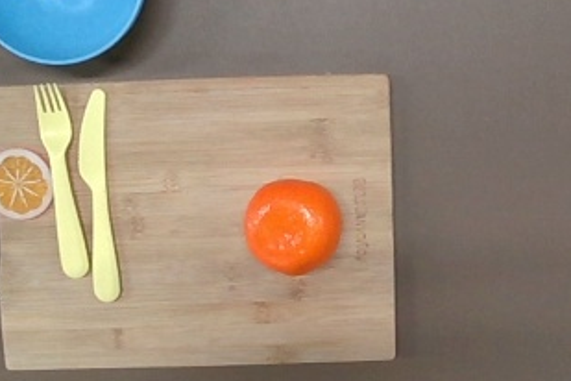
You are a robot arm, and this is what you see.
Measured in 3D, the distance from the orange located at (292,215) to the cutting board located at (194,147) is 4.4 inches.
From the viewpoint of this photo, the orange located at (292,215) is 20.6 inches away.
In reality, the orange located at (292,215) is 2.8 inches wide.
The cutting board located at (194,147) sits 22.8 inches from the camera.
